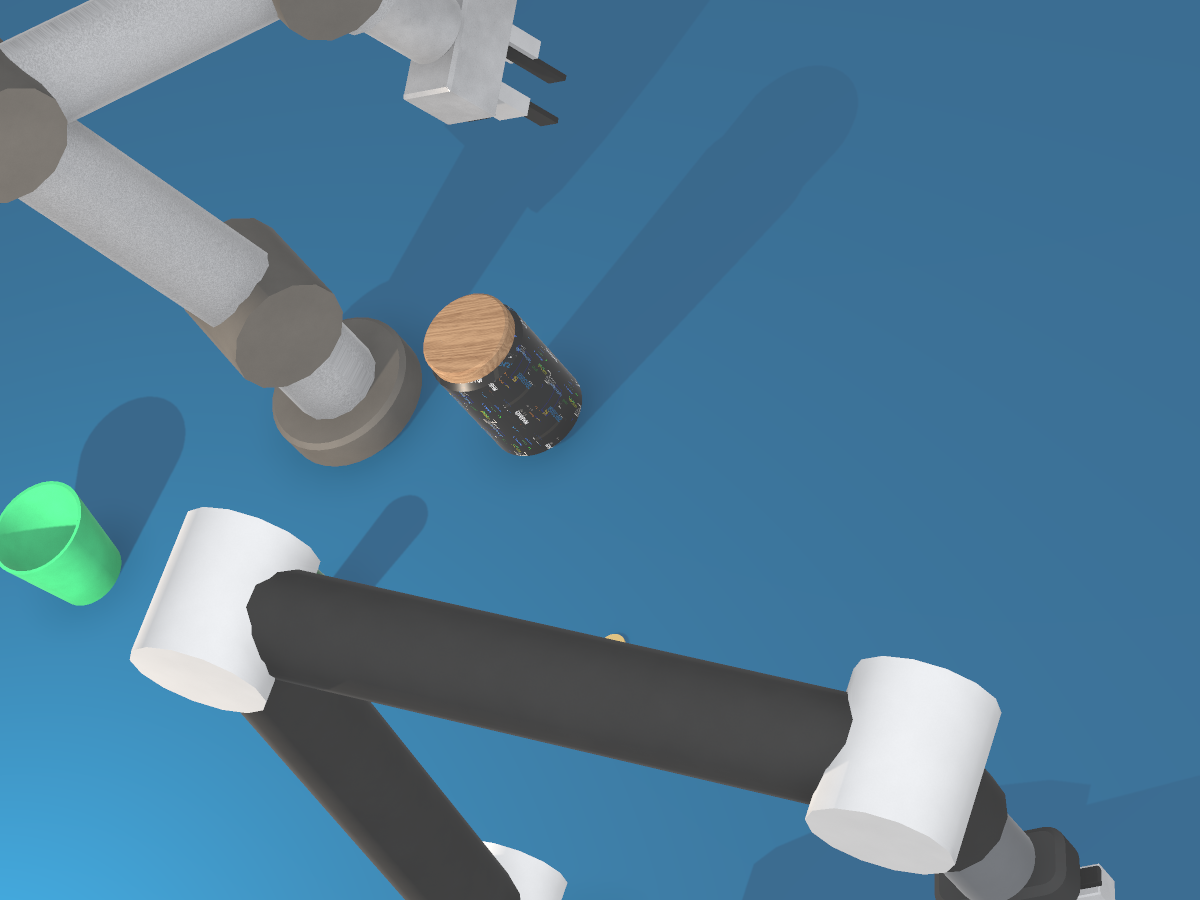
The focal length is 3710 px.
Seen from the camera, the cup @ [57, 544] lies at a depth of 3.08 m.
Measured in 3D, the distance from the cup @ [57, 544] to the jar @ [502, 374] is 0.47 m.
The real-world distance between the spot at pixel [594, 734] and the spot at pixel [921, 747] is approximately 0.19 m.
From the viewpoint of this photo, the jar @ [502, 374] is 2.83 m away.
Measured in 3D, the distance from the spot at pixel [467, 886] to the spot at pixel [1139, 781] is 0.47 m.
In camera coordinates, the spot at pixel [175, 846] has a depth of 2.89 m.
